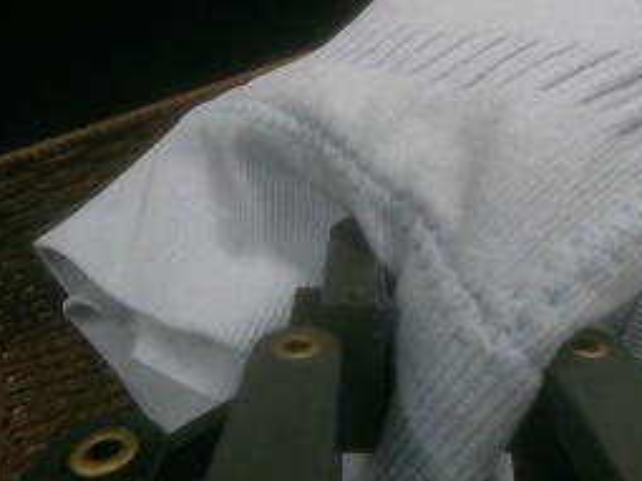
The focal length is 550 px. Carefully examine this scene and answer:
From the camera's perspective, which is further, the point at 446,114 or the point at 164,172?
the point at 164,172

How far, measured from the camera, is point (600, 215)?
71mm

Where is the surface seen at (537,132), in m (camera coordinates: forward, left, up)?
(0.078, -0.032, 0.016)

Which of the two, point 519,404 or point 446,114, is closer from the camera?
point 519,404

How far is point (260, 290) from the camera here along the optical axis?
0.357 feet

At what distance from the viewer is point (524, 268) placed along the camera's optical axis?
0.071 metres

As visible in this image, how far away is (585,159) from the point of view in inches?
2.91

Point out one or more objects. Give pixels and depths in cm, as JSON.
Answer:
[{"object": "cloth", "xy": [535, 157], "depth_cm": 7.6}]

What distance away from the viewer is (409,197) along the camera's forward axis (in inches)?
3.28

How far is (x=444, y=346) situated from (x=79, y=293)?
11.7 cm

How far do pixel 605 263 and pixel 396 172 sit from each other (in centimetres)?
3.3

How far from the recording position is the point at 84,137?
0.293 m

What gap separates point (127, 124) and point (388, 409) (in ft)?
0.862

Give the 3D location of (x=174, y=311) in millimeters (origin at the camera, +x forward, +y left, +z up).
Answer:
(121, 31, -15)

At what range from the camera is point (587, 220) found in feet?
0.232

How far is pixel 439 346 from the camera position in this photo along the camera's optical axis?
7.2cm

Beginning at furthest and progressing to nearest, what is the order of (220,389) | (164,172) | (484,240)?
1. (164,172)
2. (220,389)
3. (484,240)
